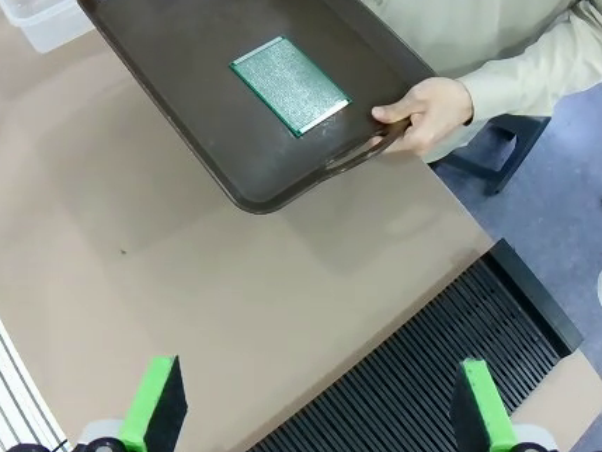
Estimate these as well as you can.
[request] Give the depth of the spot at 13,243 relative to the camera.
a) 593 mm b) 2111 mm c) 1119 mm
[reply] a
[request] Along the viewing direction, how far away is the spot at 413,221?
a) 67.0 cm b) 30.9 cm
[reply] a
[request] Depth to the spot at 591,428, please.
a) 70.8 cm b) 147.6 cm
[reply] b
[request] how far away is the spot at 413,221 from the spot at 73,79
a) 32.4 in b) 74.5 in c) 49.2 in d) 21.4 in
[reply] d
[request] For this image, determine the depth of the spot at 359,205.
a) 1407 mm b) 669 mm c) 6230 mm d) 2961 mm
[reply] b
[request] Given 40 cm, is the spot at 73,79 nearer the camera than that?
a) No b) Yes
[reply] a
